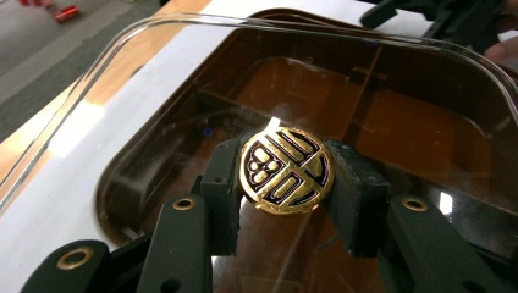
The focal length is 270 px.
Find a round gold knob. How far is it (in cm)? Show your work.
Location: (282, 170)
Edge pixels: (286, 127), (286, 214)
Size in pixels = 214 − 127 = 87 px
Real size ≈ 3.1 cm
Distance = focal length × real size ÷ size in pixels = 270 × 3.1 ÷ 87 = 9.6 cm
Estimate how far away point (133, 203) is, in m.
0.20
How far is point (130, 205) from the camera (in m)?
0.20
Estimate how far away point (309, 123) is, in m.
0.26
